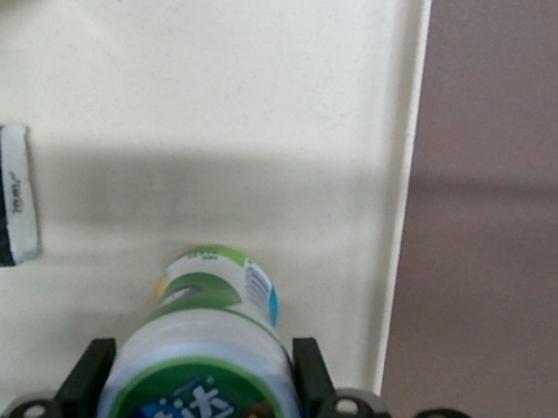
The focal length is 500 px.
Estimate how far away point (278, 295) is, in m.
0.220
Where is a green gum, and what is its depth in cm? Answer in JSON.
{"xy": [197, 393], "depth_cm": 12.7}
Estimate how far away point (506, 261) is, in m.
0.217
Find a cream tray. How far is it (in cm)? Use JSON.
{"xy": [247, 68], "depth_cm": 20.0}
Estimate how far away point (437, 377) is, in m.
0.229
